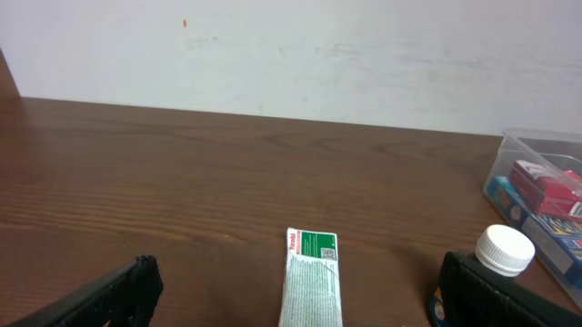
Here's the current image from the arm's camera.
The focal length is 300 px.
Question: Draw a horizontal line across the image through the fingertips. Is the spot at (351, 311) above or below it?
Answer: below

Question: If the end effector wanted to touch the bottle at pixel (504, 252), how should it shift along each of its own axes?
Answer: 5.5 in right, 2.6 in down, 3.0 in forward

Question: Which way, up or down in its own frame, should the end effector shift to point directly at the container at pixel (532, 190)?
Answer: down

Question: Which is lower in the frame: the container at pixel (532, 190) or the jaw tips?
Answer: the jaw tips

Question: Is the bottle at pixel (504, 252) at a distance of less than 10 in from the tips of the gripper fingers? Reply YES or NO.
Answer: YES

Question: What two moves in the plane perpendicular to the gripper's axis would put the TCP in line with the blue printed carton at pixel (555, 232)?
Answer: 11.0 in right, 5.2 in down

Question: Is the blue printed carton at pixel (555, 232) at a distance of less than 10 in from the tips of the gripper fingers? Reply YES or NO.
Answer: NO

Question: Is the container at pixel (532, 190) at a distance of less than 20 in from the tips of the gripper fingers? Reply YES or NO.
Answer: YES

